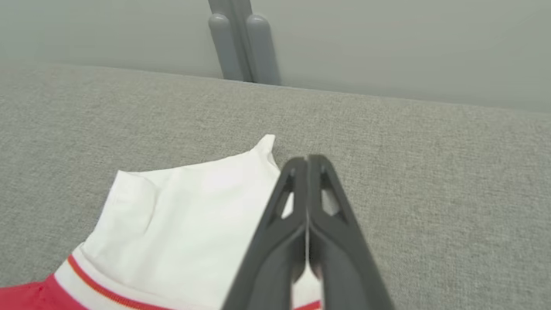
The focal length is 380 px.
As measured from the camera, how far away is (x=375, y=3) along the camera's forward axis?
534 millimetres

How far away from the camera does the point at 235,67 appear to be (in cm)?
70.1

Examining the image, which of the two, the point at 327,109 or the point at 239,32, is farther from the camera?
the point at 239,32

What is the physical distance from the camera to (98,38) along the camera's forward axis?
757 mm

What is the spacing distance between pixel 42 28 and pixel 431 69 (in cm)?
76.1

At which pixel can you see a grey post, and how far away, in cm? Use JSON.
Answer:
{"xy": [230, 14], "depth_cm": 62.3}

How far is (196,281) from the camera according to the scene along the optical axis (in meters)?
0.208

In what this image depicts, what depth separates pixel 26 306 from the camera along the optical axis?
21.1 cm

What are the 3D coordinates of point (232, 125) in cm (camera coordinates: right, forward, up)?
(-3.2, 29.0, 2.2)

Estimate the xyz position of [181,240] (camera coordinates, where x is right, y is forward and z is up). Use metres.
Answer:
(-0.054, 0.224, -0.050)

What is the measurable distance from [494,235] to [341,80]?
0.491 meters

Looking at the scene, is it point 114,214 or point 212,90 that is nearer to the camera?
point 114,214

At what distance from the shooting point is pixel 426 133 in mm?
268

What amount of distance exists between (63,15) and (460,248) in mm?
804

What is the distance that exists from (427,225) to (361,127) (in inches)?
3.50

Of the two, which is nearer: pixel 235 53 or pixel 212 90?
pixel 212 90

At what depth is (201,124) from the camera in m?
0.295

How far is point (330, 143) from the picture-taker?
0.267 meters
